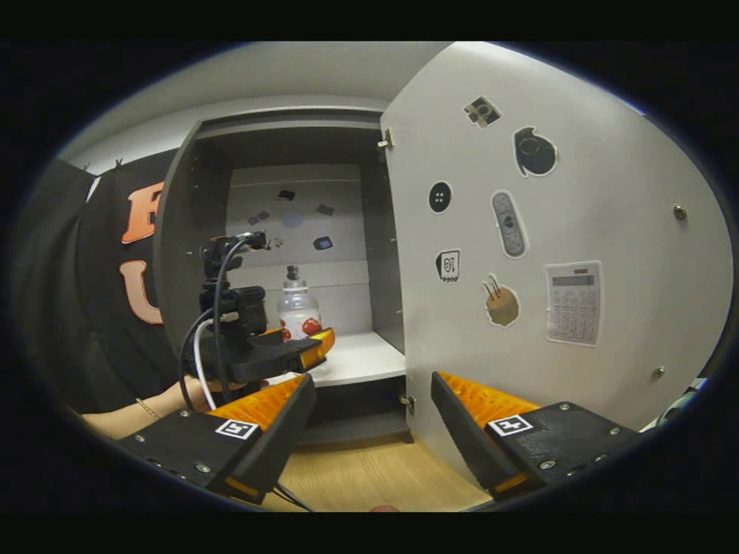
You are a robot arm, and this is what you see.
quick check: the spot at [341, 418] or the spot at [265, 184] closer to cam?
spot at [341, 418]

Checking: how far is the spot at [326, 305] from the spot at [466, 423] (cm)?
47.9

distance from the spot at [265, 184] to the spot at [258, 263] (cm)?
21.0

What's the camera depth reading for the spot at [258, 263] (cm)?
49.9

how far away is the spot at [225, 202] from the camera in this shot
Measure in cm.
43.9

please estimate depth for the spot at [318, 211]
Measure in cm.
53.1

Quick sanity check: the spot at [466, 423] more than 16 cm out from the camera?
No

What's the z-distance of the spot at [326, 305] from the camera (cm)?
53.9

